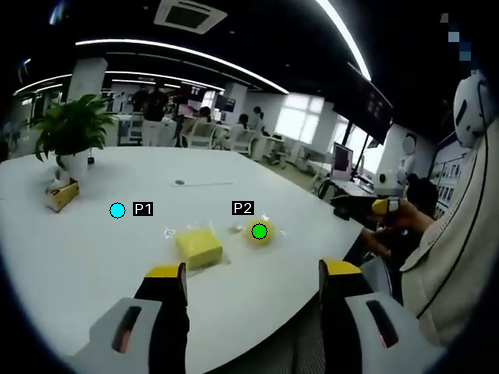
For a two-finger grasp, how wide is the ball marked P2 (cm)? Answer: 7.9 centimetres
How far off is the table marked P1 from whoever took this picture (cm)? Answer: 35.2 centimetres
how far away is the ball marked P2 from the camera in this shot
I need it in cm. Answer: 42.6 centimetres
